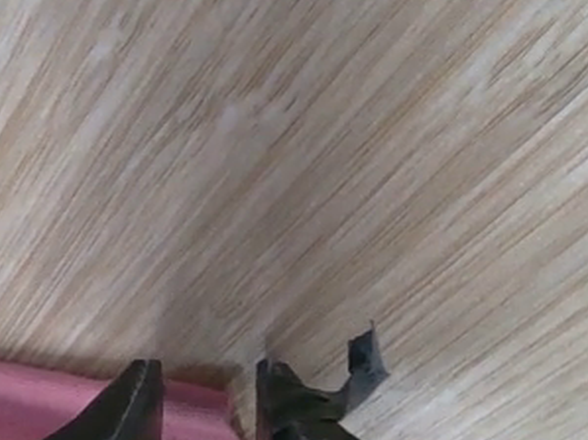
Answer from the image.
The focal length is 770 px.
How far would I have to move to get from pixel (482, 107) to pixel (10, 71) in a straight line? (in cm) 8.0
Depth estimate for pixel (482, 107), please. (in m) 0.119
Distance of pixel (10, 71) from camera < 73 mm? No.
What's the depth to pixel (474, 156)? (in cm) 12.2
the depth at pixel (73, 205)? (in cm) 14.4
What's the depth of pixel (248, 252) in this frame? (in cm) 13.9
